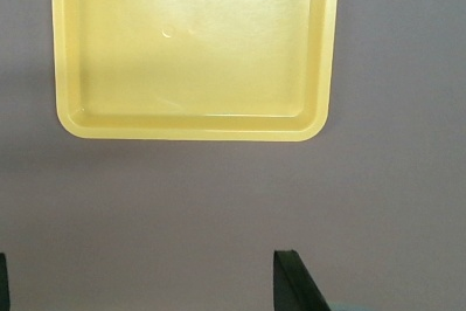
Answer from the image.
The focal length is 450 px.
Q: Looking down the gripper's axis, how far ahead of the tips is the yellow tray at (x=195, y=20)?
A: About 405mm
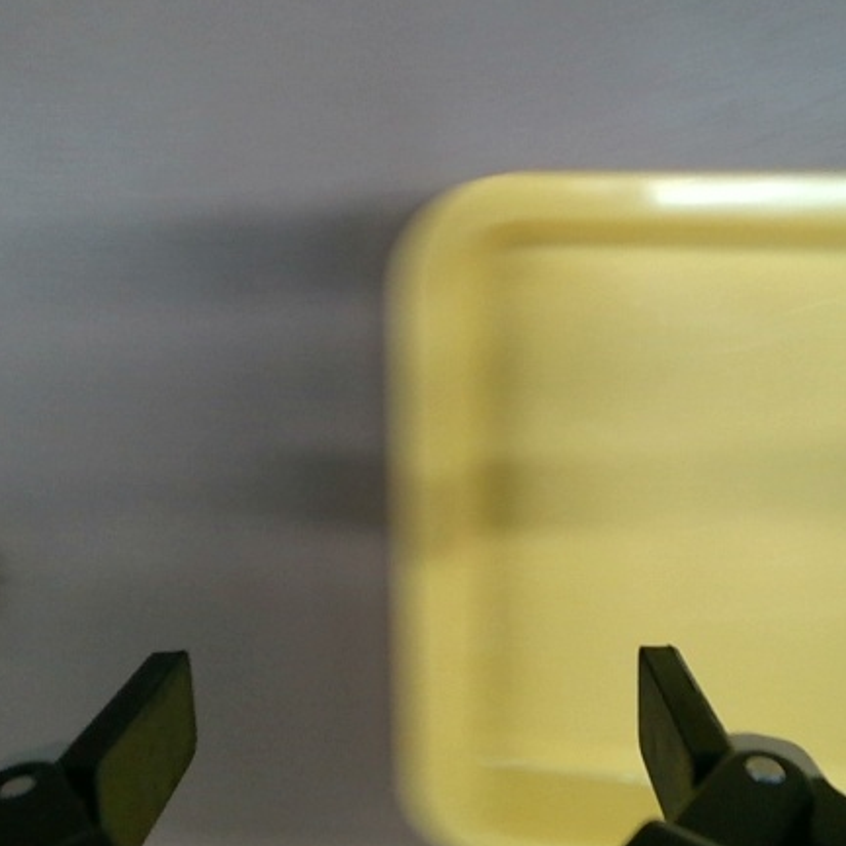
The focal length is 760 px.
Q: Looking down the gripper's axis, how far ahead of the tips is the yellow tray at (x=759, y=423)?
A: About 102mm
